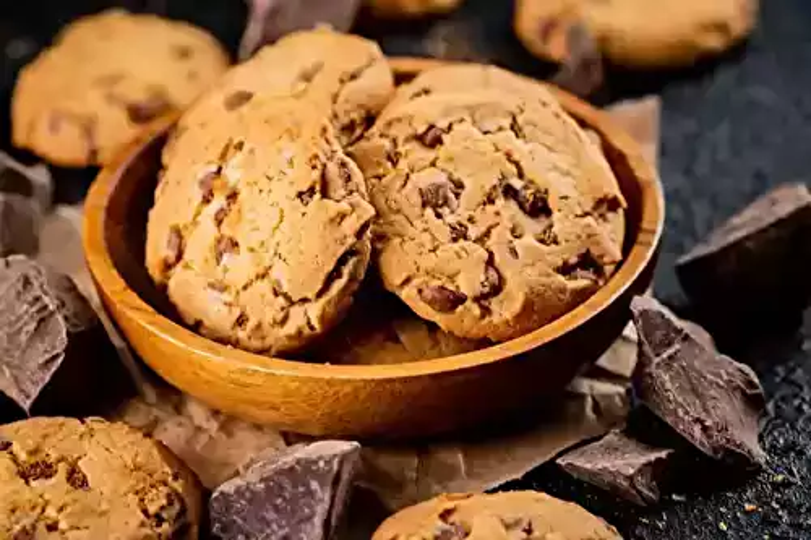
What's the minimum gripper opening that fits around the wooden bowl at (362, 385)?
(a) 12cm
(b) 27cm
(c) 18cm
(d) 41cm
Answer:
(a) 12cm
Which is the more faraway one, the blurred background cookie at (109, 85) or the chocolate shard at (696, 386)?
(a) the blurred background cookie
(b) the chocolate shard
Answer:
(a) the blurred background cookie
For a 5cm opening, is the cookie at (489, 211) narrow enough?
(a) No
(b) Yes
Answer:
(a) No
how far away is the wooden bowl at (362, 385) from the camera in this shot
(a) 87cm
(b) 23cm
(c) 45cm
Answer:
(c) 45cm
